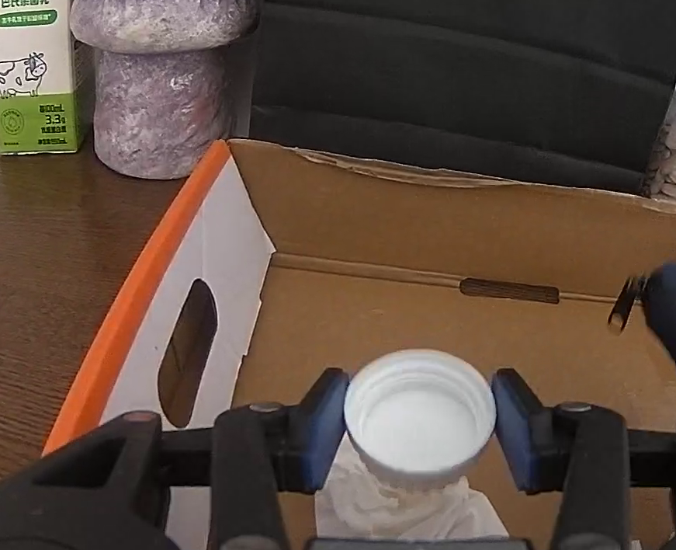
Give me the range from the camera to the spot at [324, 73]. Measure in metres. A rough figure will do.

0.33 metres

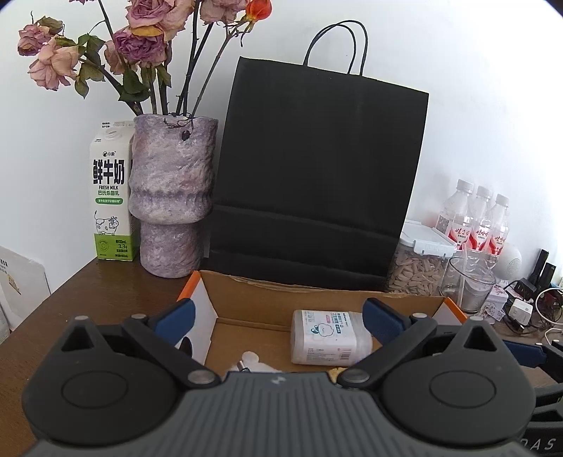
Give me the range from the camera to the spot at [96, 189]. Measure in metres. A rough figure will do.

0.34 metres

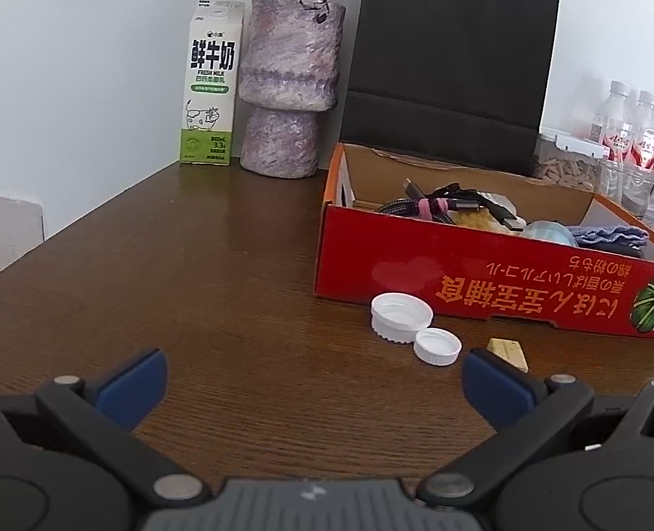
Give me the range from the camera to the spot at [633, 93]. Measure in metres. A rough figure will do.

0.58 metres

